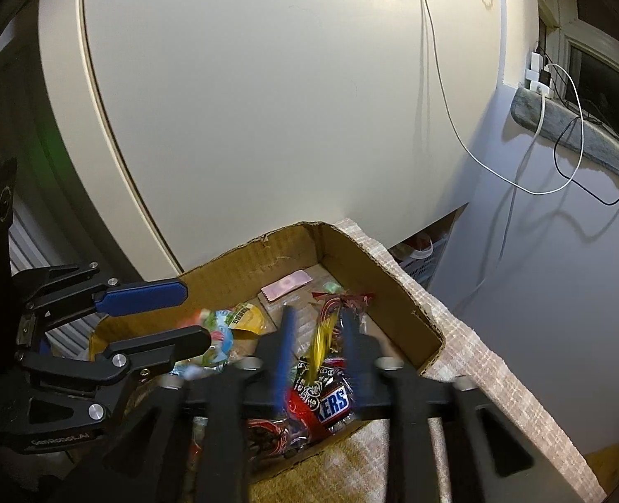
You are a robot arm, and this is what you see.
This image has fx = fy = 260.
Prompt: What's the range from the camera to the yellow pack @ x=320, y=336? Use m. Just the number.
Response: 0.20

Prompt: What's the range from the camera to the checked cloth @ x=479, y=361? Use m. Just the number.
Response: 0.18

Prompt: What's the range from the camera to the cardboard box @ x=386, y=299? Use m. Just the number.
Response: 0.20

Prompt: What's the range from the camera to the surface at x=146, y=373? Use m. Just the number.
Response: 0.08

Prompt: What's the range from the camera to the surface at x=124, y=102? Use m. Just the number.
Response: 0.14

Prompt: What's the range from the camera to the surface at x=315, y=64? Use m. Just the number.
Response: 0.21

